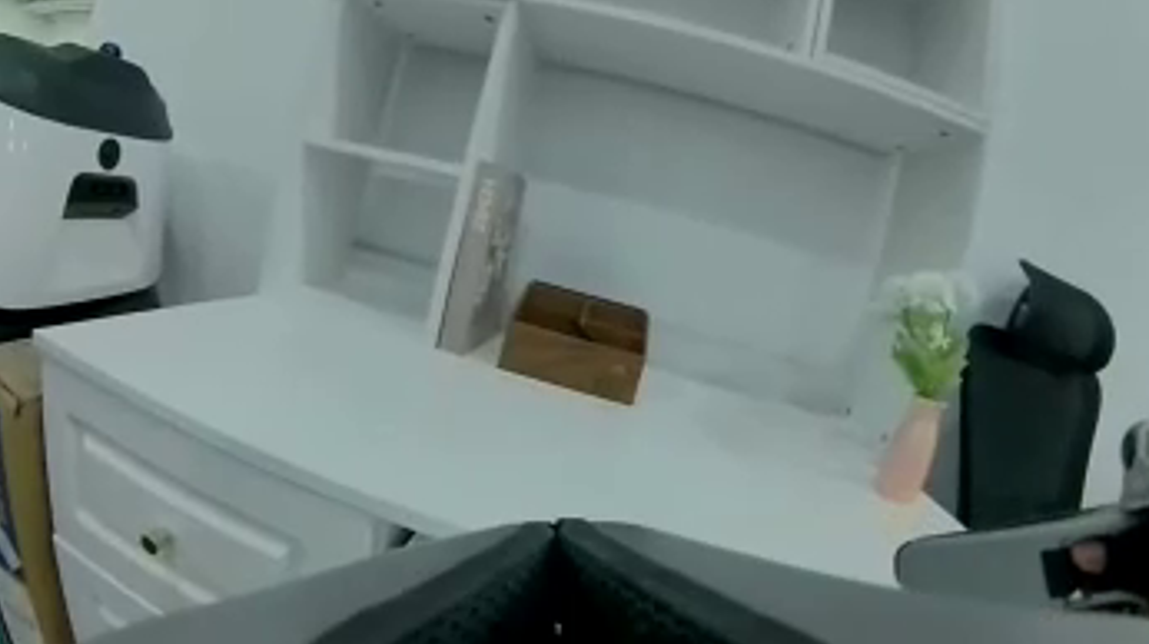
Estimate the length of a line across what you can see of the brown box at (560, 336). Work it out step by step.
Actual size ~ 18.1 cm
Opposite edges: (511, 323), (642, 360)
Size in the image = sqrt((642 - 511)**2 + (360 - 323)**2) = 136 px
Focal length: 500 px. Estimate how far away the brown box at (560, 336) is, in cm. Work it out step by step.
Distance from the camera = focal length * actual size / size in the image = 500 * 18.1 / 136 = 66.5 cm
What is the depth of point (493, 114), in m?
0.658
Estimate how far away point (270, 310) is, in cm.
64.1
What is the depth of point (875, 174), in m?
0.808
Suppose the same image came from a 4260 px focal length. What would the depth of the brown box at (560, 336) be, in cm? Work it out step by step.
Distance from the camera = focal length * actual size / size in the image = 4260 * 18.1 / 136 = 567.0 cm
